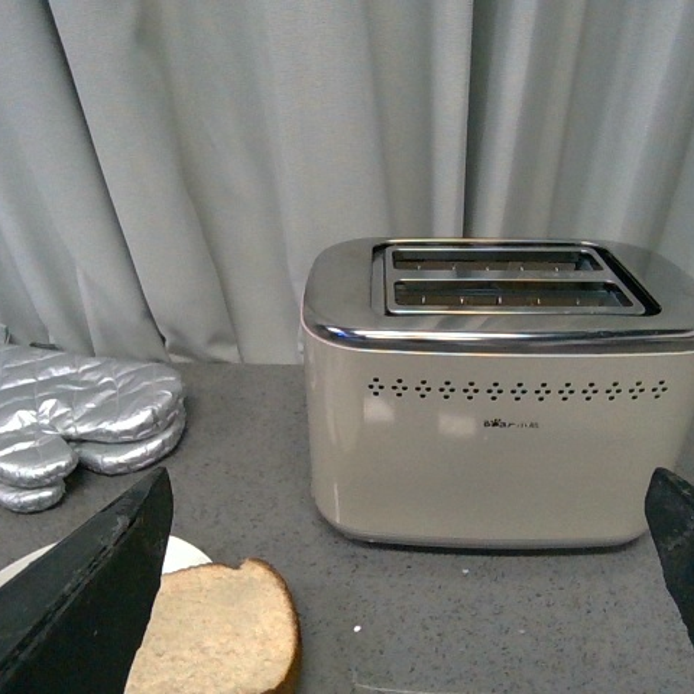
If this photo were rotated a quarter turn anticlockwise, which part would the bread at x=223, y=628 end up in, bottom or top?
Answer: bottom
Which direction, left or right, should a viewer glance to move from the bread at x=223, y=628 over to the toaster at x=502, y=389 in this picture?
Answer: right
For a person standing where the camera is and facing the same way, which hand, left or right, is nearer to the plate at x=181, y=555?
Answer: left
